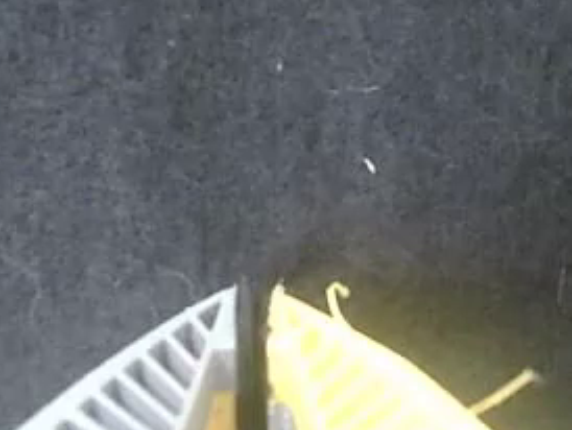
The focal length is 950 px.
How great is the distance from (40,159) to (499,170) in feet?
0.209

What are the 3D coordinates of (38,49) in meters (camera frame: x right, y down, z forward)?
(-0.034, -0.023, 0.134)

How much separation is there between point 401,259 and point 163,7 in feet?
0.159

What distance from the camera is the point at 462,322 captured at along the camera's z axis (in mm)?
130

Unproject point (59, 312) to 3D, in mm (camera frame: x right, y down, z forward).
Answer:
(-31, 13, 133)

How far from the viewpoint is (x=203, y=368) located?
108 millimetres

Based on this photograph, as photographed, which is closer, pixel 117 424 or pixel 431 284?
pixel 117 424

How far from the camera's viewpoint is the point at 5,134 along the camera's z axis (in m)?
0.134

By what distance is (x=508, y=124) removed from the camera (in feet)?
0.427

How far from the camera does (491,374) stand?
13.0 centimetres

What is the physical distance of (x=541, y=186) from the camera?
13.0 cm

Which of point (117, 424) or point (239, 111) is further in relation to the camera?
point (239, 111)

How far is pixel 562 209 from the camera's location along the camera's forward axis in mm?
130

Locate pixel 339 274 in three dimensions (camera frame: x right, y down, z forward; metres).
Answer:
(0.007, 0.008, 0.131)

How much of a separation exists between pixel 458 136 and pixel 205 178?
3.6cm

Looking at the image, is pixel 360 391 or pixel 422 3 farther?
pixel 422 3

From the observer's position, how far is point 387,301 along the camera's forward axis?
13.1 cm

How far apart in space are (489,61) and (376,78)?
16 mm

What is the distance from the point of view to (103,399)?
4.08 inches

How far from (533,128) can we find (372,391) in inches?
1.88

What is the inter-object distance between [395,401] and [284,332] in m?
0.019
